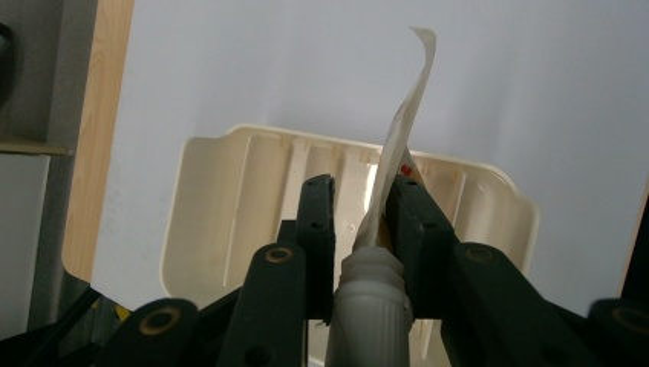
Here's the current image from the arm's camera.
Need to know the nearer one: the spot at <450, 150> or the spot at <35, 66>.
Looks like the spot at <450, 150>.
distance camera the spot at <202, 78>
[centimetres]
The camera is 34.4 centimetres from the spot at <202, 78>.
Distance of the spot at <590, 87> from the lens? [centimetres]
Looks like 23.4 centimetres.
